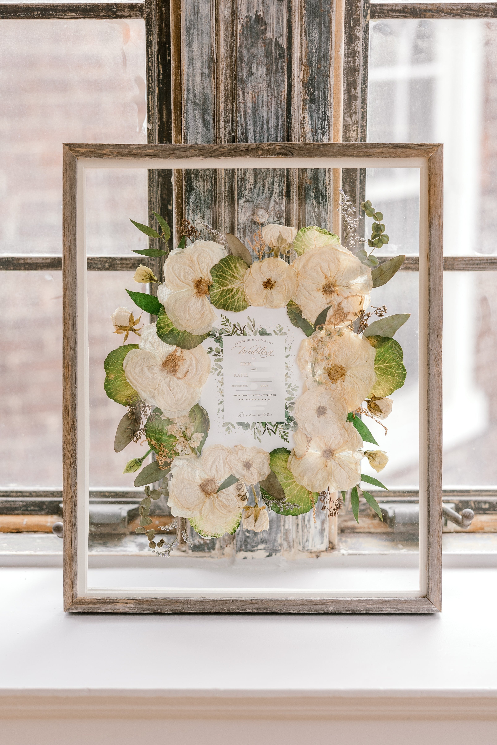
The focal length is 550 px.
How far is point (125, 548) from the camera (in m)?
0.68
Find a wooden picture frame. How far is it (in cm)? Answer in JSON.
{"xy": [428, 370], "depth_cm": 64.3}
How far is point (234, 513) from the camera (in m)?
0.64
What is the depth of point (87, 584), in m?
0.66
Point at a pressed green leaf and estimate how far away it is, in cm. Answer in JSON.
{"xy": [288, 486], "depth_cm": 63.5}
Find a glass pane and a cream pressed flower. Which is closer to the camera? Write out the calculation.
Glass pane: pixel (441, 111), depth ≈ 74.2 cm
Cream pressed flower: pixel (167, 373), depth ≈ 63.3 cm
Compare the depths: 63.3 < 74.2
Closer: cream pressed flower
